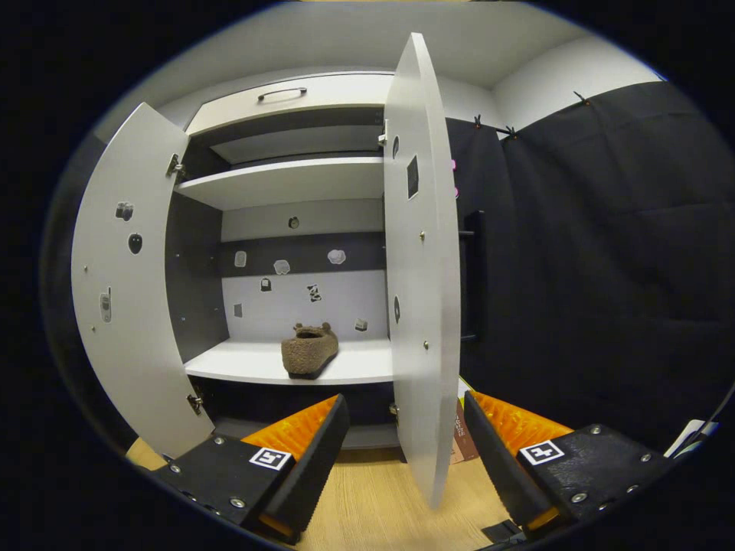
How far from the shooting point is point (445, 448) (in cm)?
16.5

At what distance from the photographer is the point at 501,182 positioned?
36.56 inches

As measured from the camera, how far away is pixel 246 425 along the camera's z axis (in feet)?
1.529

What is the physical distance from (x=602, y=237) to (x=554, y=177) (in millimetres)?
372

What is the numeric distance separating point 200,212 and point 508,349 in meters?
1.271

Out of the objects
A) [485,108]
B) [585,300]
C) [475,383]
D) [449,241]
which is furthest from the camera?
[485,108]

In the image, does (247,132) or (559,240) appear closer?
(247,132)

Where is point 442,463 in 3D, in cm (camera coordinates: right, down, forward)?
(6.6, 21.3, 16.6)

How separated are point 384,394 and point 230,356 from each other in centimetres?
45.3

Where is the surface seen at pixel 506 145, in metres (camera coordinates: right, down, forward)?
(0.711, -0.808, 0.981)

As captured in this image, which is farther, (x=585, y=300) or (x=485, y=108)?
(x=485, y=108)

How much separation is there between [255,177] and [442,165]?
1.552ft

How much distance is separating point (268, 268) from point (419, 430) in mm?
645

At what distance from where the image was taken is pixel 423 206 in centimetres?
18.9

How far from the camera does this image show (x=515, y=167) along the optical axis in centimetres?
93.2

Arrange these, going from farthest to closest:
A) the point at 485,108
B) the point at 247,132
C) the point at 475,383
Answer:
the point at 485,108, the point at 475,383, the point at 247,132

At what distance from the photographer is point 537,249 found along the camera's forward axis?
0.848m

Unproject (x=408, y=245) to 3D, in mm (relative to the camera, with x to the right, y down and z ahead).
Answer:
(42, -36, 250)

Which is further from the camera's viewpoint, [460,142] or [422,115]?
[460,142]

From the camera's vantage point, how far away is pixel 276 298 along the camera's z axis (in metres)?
0.713

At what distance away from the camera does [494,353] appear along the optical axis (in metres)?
0.889

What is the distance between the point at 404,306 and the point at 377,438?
0.404m

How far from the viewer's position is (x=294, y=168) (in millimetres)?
460
